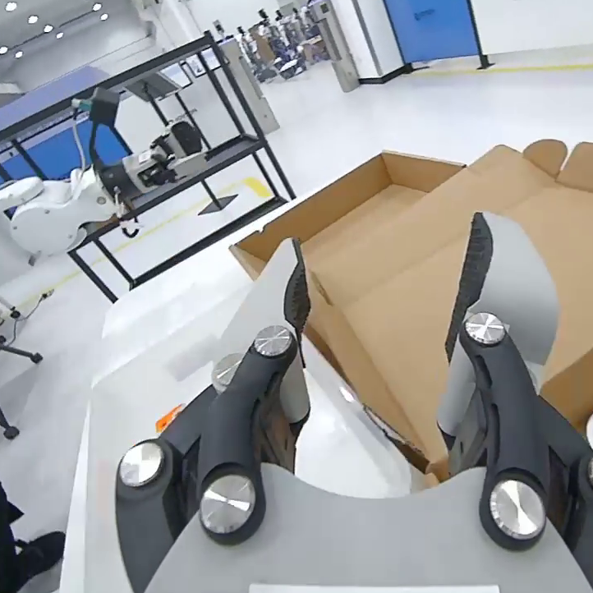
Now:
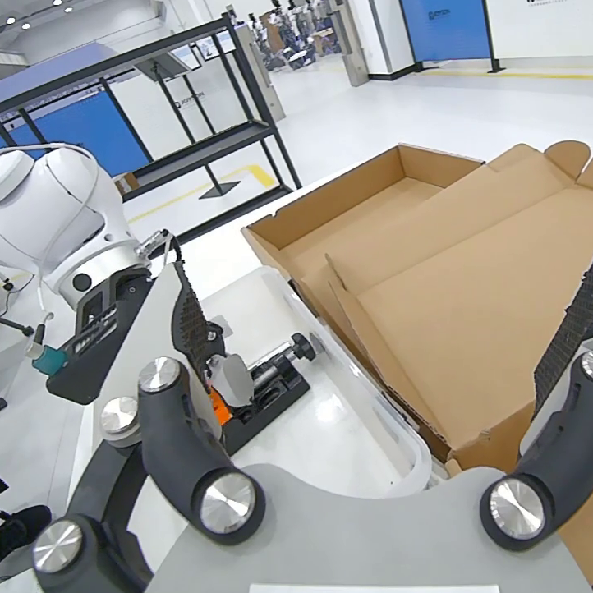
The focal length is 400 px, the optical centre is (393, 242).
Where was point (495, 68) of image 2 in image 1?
[484, 64]
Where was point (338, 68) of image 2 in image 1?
[329, 75]
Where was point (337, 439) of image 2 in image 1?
[327, 456]
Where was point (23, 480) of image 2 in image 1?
[38, 506]
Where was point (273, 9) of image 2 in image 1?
[261, 21]
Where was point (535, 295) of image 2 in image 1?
hidden
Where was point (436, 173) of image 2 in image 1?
[420, 179]
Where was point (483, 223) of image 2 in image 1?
[464, 228]
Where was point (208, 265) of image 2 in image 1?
[201, 285]
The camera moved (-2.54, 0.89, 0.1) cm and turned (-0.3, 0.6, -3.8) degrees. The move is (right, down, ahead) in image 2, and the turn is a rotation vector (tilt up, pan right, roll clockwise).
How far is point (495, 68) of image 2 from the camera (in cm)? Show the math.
Same point in image 1: (484, 64)
Lens distortion: small
Corrected for the turn = (484, 64) rotated by (0.3, -0.6, 3.8) degrees = (491, 68)
Shift in x = 491 − 495 = -4 px, too small to triangulate
Depth by eye ≈ 348.5 cm
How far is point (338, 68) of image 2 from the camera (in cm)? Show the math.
Same point in image 1: (329, 75)
Lens distortion: small
Corrected for the turn = (329, 75) rotated by (0.3, -0.6, 3.8) degrees = (336, 68)
Shift in x = 336 − 338 = -2 px, too small to triangulate
Depth by eye ≈ 511.2 cm
